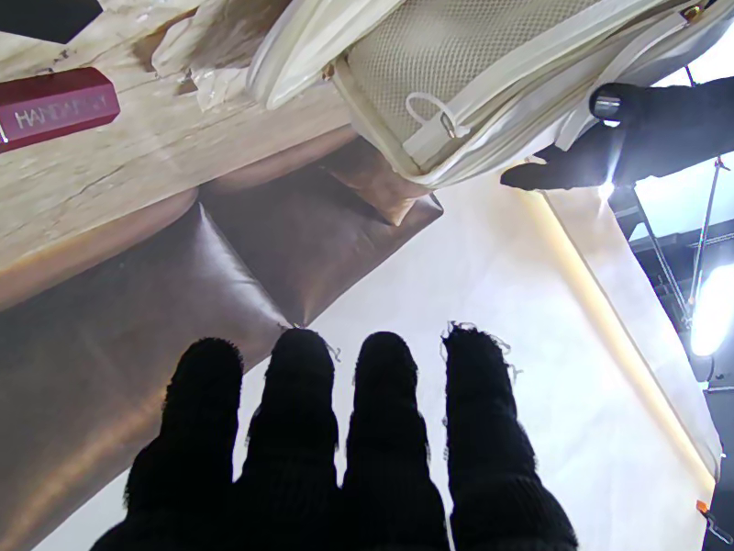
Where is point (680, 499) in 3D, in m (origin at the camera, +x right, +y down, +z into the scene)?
(0.673, 0.480, 1.073)

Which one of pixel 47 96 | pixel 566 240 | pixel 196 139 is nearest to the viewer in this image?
pixel 47 96

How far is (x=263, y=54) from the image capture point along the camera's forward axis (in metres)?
0.225

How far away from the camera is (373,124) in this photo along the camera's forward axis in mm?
349

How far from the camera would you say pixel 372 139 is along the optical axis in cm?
35.4

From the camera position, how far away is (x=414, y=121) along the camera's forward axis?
0.337m

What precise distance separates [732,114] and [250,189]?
52.8 cm

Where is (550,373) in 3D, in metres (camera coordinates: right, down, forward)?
(0.352, 0.188, 0.968)

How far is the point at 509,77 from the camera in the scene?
310 millimetres

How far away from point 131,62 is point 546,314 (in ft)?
3.104

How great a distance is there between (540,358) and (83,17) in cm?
94.7

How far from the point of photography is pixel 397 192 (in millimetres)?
876

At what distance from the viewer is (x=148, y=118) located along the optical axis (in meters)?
0.319

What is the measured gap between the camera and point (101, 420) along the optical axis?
0.460 meters

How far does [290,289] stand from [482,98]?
401mm

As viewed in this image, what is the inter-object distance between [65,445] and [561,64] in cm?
49.4

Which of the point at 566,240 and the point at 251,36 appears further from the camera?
the point at 566,240

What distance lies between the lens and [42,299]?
0.474 metres

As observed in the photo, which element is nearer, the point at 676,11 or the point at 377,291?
the point at 676,11

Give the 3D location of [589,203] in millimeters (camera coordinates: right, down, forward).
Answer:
(564, -182, 1283)

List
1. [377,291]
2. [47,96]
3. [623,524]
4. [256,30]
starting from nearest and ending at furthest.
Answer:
[47,96] → [256,30] → [377,291] → [623,524]

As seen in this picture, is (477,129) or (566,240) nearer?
(477,129)

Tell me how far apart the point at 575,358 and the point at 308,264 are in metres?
0.652
